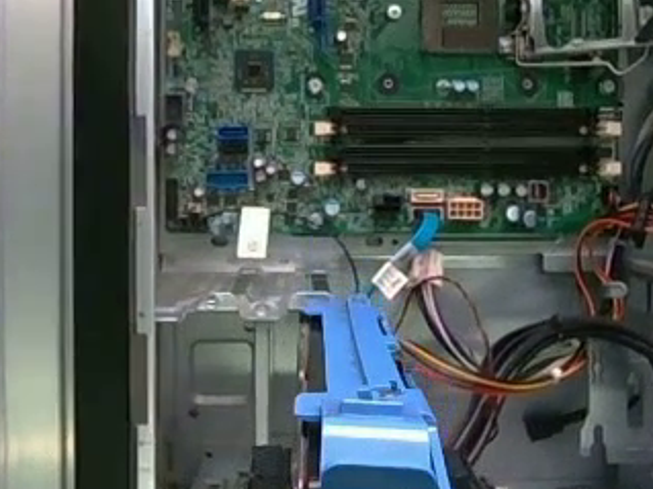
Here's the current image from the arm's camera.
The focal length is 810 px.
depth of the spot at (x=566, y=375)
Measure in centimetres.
That's 40.2 cm.
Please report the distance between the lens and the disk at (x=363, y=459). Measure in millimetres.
120 mm or so.
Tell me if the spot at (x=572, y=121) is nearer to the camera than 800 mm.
yes
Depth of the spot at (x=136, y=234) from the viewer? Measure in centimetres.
Looks like 28.1 cm.
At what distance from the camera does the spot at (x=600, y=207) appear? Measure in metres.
That's 0.437 m.
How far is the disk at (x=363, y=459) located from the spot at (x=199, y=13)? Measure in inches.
13.4 in
